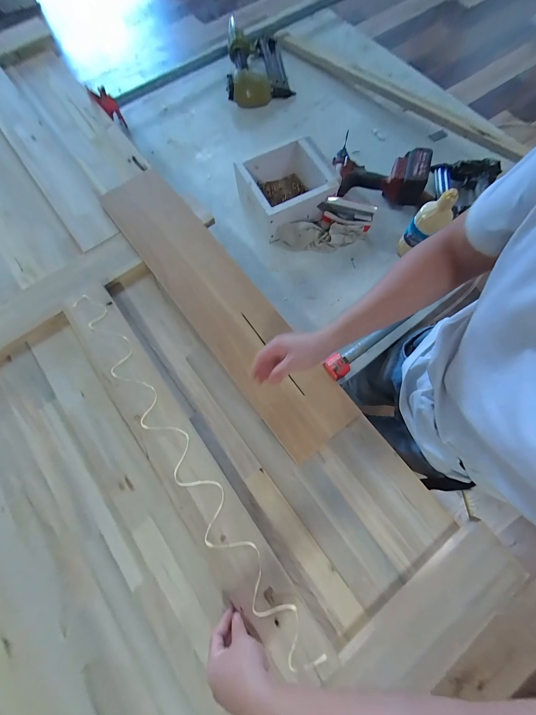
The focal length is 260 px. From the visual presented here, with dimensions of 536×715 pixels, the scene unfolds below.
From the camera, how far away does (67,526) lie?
0.446m

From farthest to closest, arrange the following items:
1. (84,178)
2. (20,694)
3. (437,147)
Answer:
1. (437,147)
2. (84,178)
3. (20,694)

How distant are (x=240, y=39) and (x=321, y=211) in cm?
58.4

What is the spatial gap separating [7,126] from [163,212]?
0.536 metres

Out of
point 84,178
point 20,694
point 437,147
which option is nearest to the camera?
point 20,694

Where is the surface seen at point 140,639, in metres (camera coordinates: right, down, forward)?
(-0.199, 0.440, 0.400)

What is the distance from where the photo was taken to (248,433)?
1.598ft

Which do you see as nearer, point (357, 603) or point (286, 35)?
point (357, 603)

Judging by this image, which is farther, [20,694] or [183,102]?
[183,102]

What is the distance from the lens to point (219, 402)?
0.506 meters

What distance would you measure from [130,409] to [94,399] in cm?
9.9

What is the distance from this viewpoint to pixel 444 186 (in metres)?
0.703

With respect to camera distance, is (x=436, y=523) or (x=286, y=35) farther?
(x=286, y=35)

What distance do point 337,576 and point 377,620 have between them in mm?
78

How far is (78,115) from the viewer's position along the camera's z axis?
70.5cm

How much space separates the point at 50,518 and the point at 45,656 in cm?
19.1

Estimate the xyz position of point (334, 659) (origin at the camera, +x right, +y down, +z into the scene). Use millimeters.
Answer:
(99, 452, 384)

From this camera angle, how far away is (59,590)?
0.417 meters

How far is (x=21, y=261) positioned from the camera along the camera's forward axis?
23.26 inches

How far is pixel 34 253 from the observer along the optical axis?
58.8 cm

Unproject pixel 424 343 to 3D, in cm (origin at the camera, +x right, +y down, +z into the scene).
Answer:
(30.4, -2.7, 49.8)

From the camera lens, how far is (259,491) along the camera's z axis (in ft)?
1.511

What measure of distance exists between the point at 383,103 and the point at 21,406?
1271 mm
